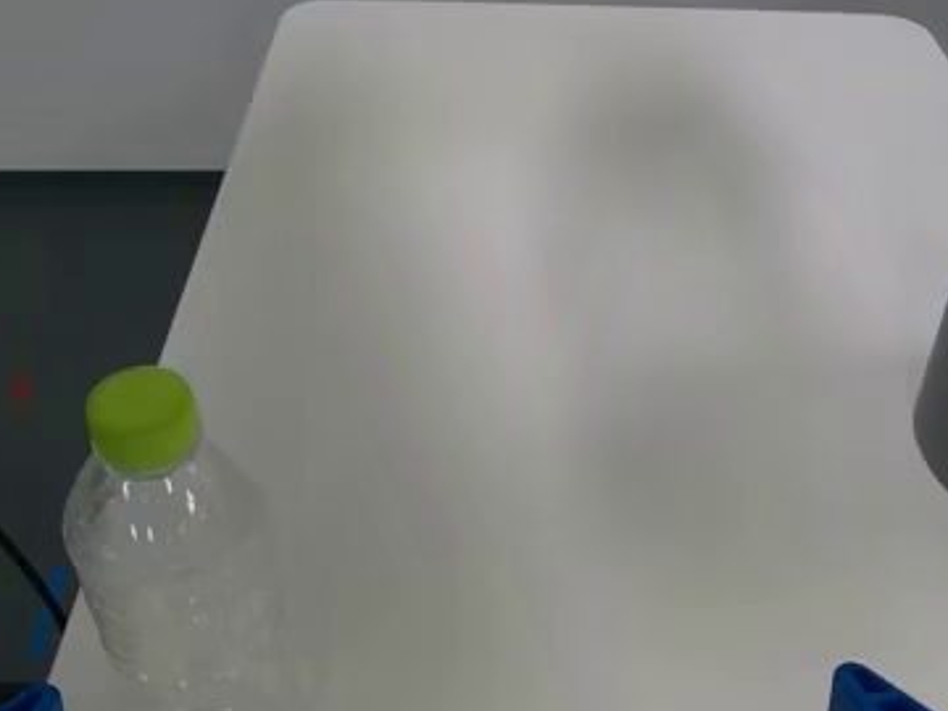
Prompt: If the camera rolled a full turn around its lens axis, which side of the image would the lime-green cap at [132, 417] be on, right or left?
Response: left

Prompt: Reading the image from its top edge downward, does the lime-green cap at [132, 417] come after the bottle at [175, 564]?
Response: no

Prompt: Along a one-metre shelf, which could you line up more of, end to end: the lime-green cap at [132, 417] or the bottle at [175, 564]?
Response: the lime-green cap

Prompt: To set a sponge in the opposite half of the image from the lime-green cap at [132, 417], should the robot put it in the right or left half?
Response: right

